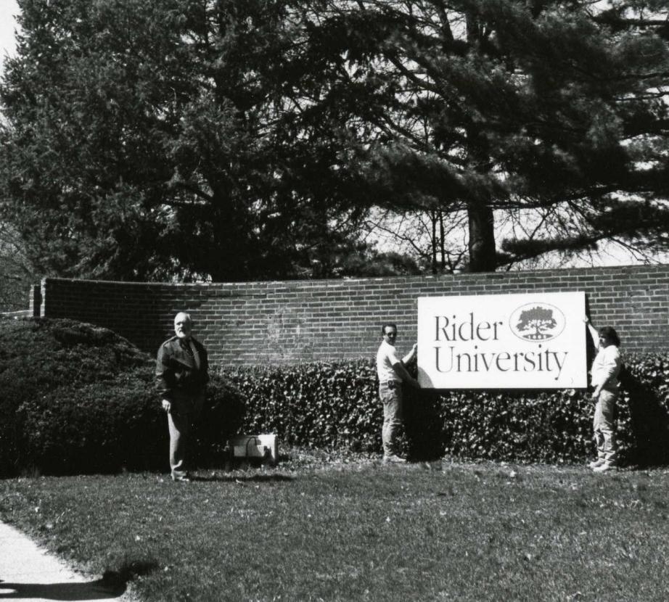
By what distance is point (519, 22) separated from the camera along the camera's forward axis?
16312 millimetres

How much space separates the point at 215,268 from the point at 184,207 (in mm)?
1581

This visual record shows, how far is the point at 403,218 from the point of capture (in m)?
21.6

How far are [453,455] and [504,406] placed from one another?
90 cm

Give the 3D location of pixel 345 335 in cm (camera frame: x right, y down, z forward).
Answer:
(15, 50, 1420)

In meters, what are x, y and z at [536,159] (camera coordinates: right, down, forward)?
(3.56, -2.49, 17.20)

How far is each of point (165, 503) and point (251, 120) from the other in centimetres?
1387

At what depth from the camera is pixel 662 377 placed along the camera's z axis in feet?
37.9

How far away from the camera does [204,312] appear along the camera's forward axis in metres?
15.0

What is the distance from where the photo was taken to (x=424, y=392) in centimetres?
1294

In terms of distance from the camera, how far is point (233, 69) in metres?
20.8

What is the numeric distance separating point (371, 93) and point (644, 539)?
1499 cm

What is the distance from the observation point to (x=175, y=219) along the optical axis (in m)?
21.8

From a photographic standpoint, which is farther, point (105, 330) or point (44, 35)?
point (44, 35)

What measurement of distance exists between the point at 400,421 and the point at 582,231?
8367 mm

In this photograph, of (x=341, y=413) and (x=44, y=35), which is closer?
(x=341, y=413)

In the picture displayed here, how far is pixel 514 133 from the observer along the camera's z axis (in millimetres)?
17062

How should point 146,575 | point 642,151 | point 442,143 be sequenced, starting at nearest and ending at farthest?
point 146,575
point 642,151
point 442,143

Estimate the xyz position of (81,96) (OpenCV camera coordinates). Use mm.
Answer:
(-5200, -4215, 20078)

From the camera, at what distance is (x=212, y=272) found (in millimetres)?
21938

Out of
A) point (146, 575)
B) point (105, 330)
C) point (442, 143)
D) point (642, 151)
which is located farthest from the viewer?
point (442, 143)

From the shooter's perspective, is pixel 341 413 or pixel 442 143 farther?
pixel 442 143

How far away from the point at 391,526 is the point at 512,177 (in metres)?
10.8
